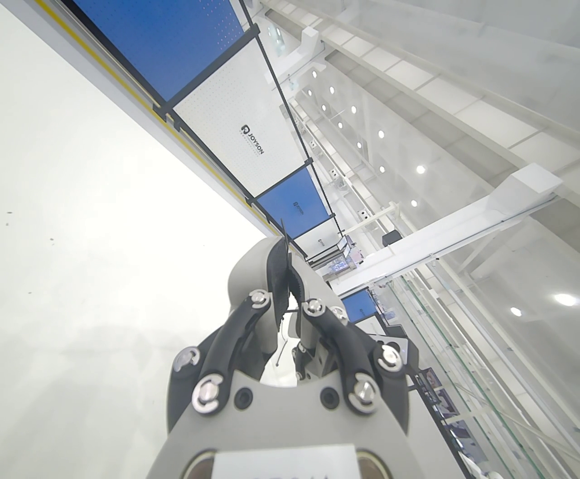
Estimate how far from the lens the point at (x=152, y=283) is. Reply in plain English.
Around 0.8 feet.

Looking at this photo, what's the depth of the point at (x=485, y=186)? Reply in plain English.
Its depth is about 11.6 feet.

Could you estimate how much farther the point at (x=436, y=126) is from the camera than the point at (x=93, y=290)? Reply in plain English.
Roughly 12.6 feet.

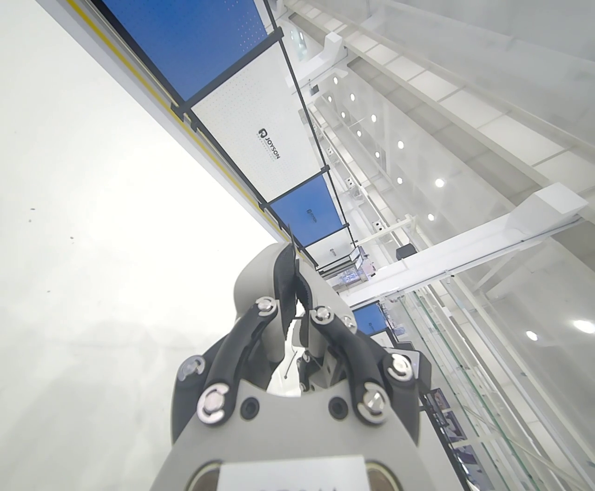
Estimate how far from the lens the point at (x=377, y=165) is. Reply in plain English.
Around 20.2 feet.

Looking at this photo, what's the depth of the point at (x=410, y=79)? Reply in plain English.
Its depth is about 13.0 feet.

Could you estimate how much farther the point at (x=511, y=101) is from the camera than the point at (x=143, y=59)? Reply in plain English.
Roughly 4.5 feet.

